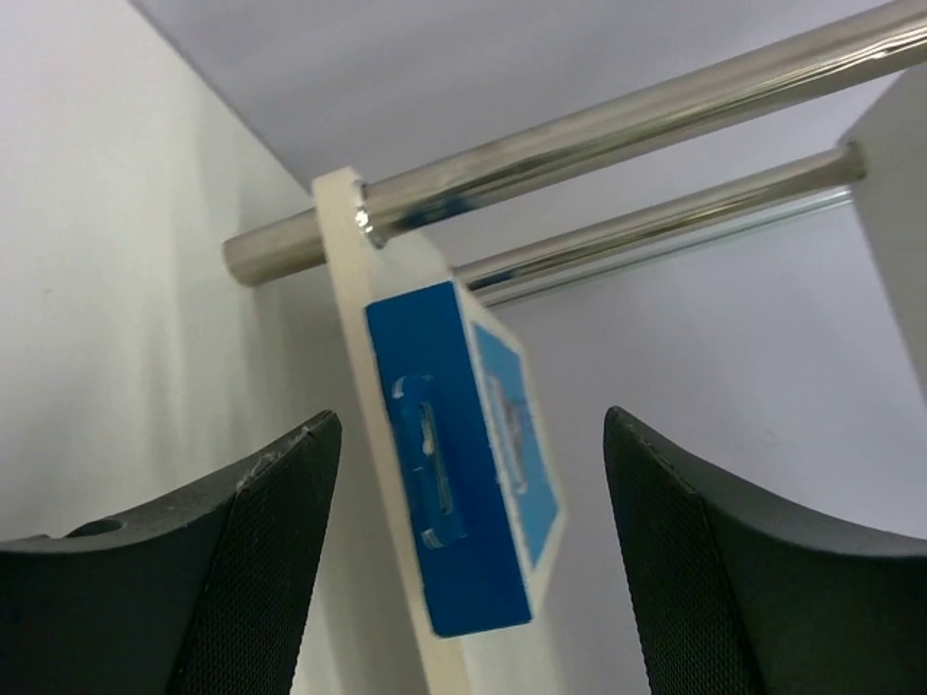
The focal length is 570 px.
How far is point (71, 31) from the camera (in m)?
0.193
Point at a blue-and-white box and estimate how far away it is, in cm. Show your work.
Location: (484, 498)
Edge pixels: (439, 283), (509, 625)
Size in the image = √((509 - 439)² + (625 - 283)²) = 349 px
Physical size ≈ 11.0 cm
Depth = focal length · physical size / size in the image = 570 · 11.0 / 349 = 18.0 cm
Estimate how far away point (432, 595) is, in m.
0.176
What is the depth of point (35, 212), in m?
0.159
